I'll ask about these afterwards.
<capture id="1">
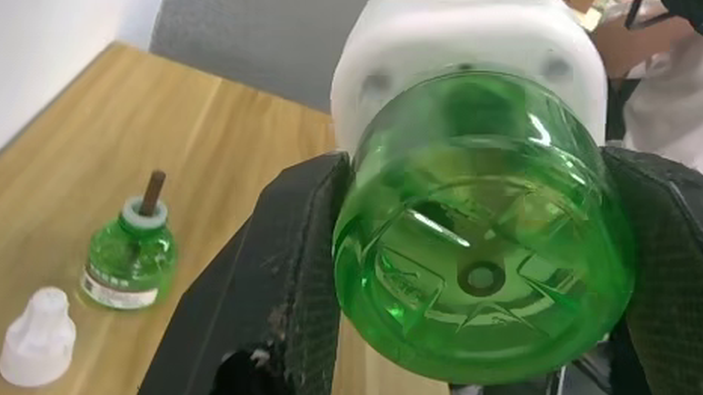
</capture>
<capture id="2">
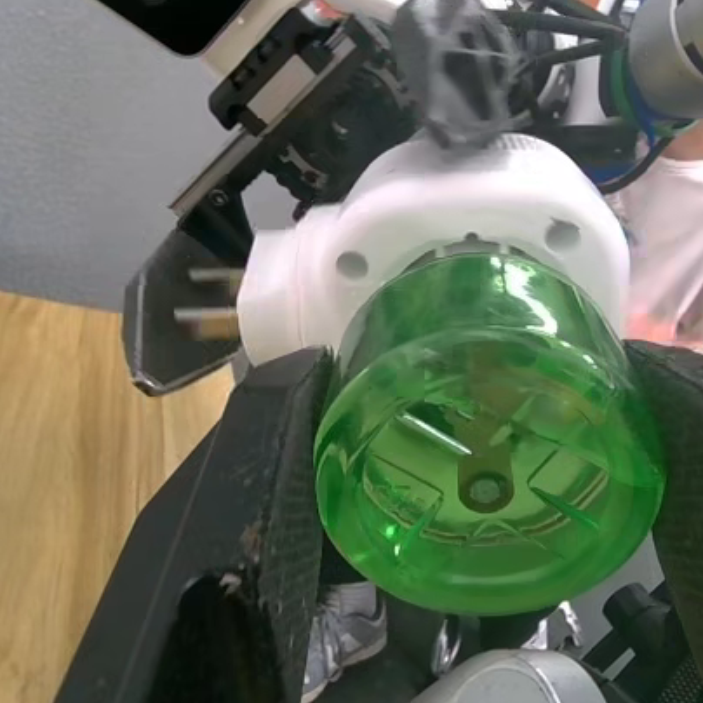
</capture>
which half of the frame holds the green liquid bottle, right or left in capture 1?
right
